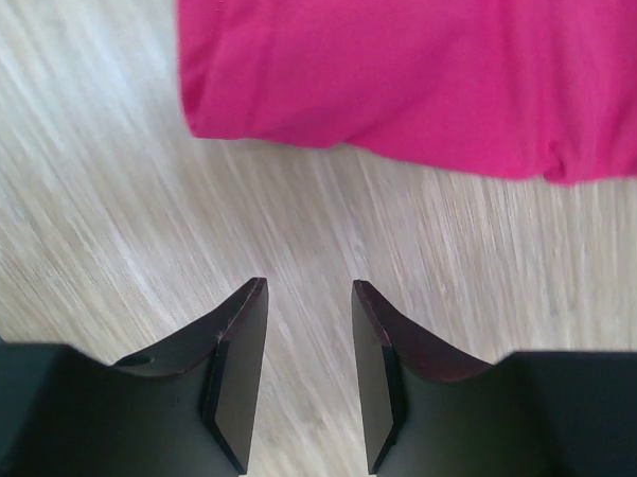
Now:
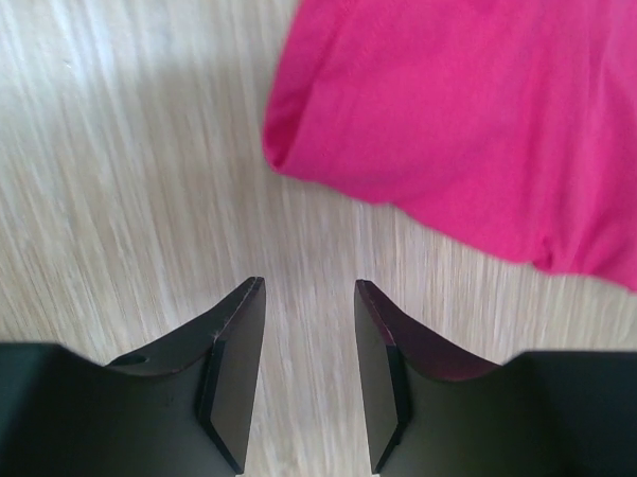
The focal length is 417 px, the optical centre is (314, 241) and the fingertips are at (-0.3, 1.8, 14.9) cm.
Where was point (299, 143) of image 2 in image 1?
[208, 101]
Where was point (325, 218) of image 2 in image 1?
[279, 174]
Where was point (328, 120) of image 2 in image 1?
[237, 68]
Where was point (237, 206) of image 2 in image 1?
[183, 179]
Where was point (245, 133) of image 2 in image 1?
[168, 102]
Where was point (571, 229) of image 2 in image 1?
[580, 125]
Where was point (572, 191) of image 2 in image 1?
[571, 79]
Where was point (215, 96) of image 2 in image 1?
[126, 74]
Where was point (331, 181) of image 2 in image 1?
[260, 134]
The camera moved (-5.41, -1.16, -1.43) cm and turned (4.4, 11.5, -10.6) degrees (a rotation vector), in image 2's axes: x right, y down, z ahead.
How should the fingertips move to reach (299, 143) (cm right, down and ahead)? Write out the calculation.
In image 1: (208, 101)
Lens distortion: small
Corrected for the turn = (208, 101) rotated by (-4.4, -11.5, 10.6) degrees = (144, 102)
Disparity in x = 144 - 299 = -155 px
Pixels from centre = 144 - 314 = -170 px
Depth = (focal length * move right - pixels from centre * move ahead) / disparity = (417 * (-5.41) - (-170) * (-1.43)) / (-155) = (-2255.97 - 243.1) / (-155) = -2499.07 / (-155) = 16.1 cm
Right of the camera = (x - centre x) * depth / focal length = (299 - 314) * 16.1 / 417 = -0.6 cm
Down from the camera = (y - centre y) * depth / focal length = (143 - 241) * 16.1 / 417 = -3.8 cm
Offset = (right, down, depth) - fingertips = (-0.6, -3.8, 16.1) - (-0.3, 1.8, 14.9) = (-0.3, -5.6, 1.2) cm
Is that point where the fingertips would close? no
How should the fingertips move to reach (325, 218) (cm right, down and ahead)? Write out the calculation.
In image 1: (279, 174)
Lens distortion: small
Corrected for the turn = (279, 174) rotated by (-4.4, -11.5, 10.6) degrees = (204, 191)
Disparity in x = 204 - 325 = -121 px
Pixels from centre = 204 - 314 = -110 px
Depth = (focal length * move right - pixels from centre * move ahead) / disparity = (417 * (-5.41) - (-110) * (-1.43)) / (-121) = (-2255.97 - 157.3) / (-121) = -2413.27 / (-121) = 19.9 cm
Right of the camera = (x - centre x) * depth / focal length = (325 - 314) * 19.9 / 417 = 0.5 cm
Down from the camera = (y - centre y) * depth / focal length = (218 - 241) * 19.9 / 417 = -1.1 cm
Offset = (right, down, depth) - fingertips = (0.5, -1.1, 19.9) - (-0.3, 1.8, 14.9) = (0.8, -2.9, 5.0) cm
Is that point where the fingertips would close? no
